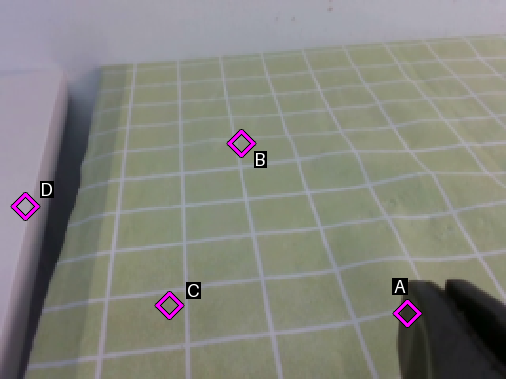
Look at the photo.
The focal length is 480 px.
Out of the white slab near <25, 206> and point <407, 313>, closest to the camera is point <407, 313>.
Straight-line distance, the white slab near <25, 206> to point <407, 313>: fourteen inches.
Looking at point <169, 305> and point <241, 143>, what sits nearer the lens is point <169, 305>.
